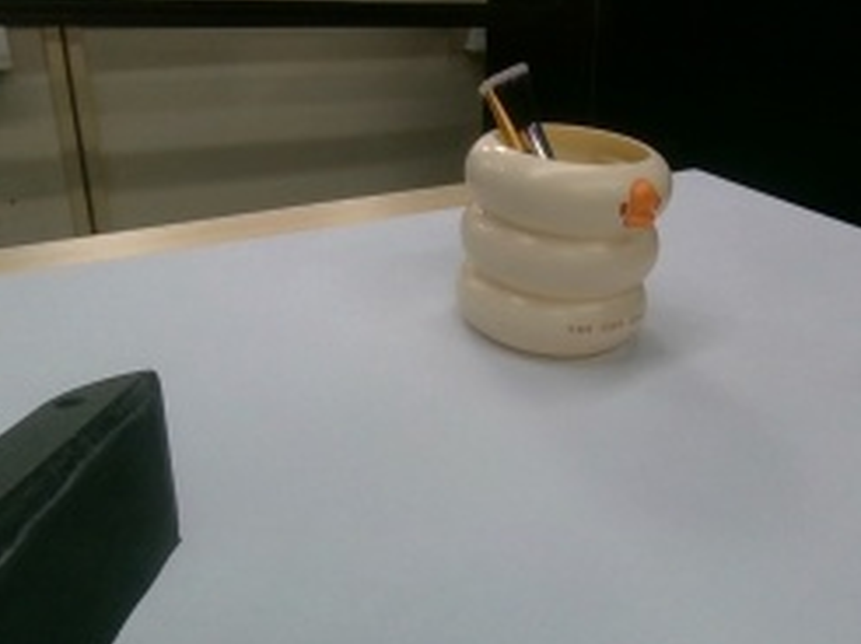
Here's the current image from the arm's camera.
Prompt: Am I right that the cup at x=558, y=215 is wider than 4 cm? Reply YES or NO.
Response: YES

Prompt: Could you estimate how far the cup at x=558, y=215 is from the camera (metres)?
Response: 0.342 m

